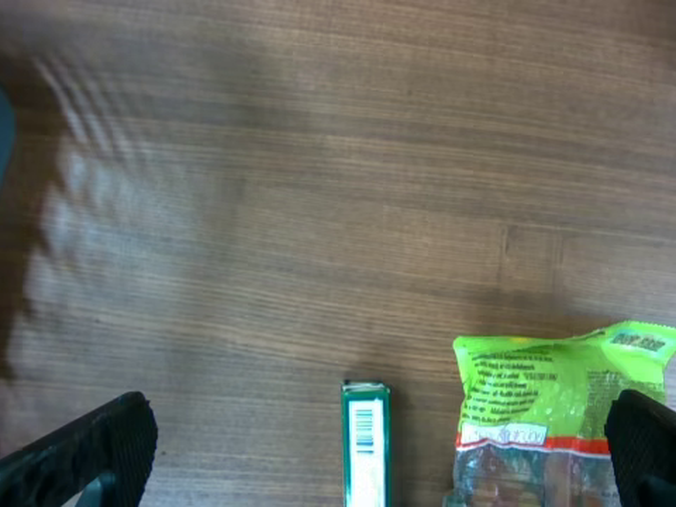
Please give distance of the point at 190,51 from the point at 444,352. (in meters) 0.241 m.
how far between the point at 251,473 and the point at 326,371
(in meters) 0.069 m.
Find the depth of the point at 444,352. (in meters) 0.268 m.
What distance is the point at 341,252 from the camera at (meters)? 0.276 m.
